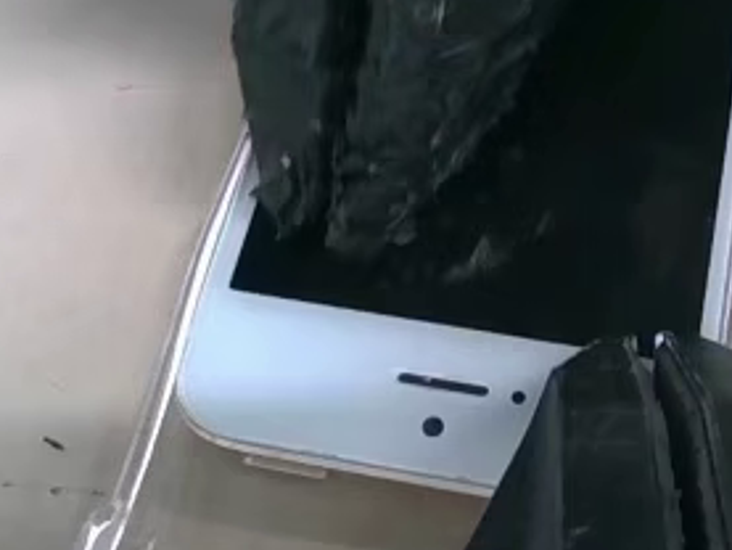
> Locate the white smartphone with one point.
<371, 405>
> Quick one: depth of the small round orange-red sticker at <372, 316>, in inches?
No small round orange-red sticker visible
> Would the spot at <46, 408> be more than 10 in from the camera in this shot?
No
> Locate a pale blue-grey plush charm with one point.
Pale blue-grey plush charm not visible
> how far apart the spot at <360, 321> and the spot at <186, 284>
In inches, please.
0.9 in
